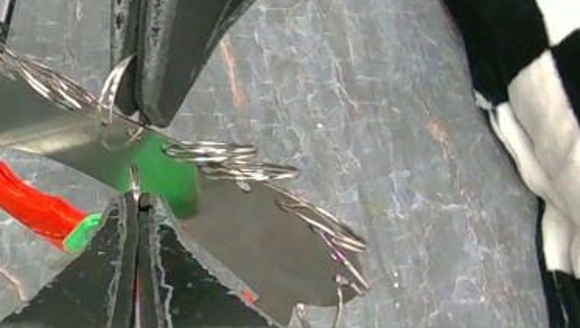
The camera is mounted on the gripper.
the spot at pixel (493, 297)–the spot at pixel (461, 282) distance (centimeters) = 2.8
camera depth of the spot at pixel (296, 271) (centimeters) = 17.5
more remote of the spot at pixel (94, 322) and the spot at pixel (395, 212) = spot at pixel (395, 212)
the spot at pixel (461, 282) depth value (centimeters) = 51.6
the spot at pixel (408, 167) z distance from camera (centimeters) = 52.9
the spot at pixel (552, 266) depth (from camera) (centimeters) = 54.8
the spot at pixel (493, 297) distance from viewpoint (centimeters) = 52.5
